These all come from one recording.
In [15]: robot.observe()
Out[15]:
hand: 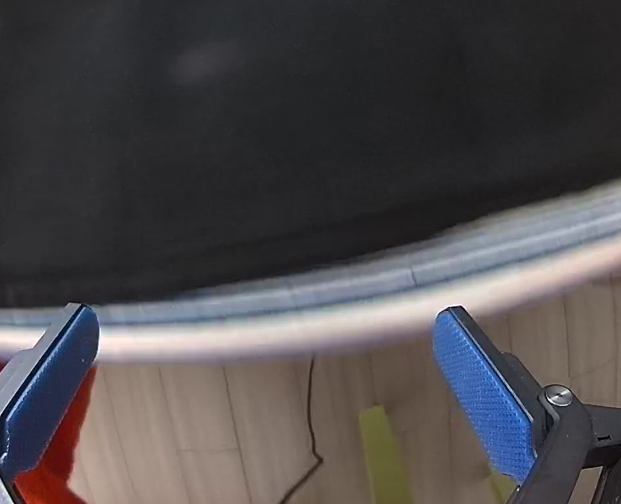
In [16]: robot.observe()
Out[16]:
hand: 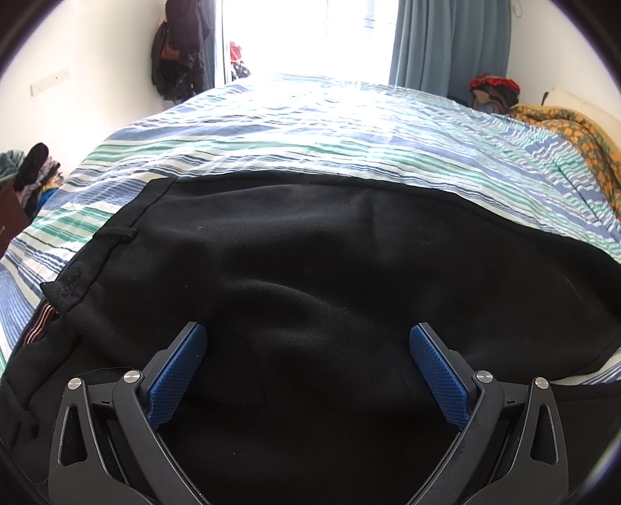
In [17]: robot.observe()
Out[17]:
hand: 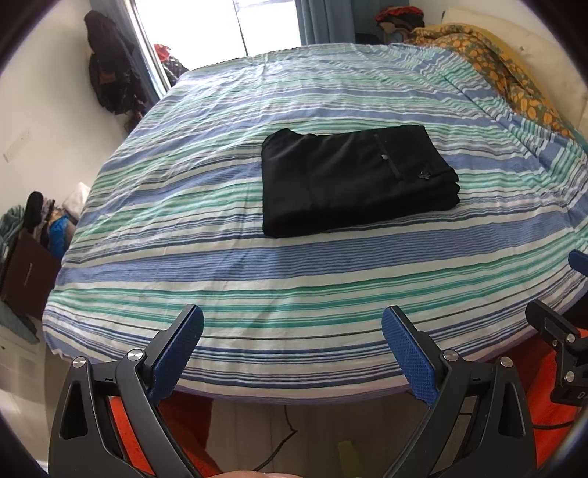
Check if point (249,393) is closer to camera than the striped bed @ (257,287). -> Yes.
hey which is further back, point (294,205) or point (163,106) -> Point (163,106).
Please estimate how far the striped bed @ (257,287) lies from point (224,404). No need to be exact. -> 564mm.
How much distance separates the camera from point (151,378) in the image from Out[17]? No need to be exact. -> 60mm.
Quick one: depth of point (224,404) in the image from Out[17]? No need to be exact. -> 568mm.
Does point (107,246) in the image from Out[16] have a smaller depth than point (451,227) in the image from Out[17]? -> Yes.
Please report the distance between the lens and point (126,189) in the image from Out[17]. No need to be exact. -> 480mm.
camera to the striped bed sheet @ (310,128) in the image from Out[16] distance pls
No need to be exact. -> 372mm.
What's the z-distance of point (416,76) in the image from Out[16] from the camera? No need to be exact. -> 1424mm.
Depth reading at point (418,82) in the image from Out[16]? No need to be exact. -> 1456mm.
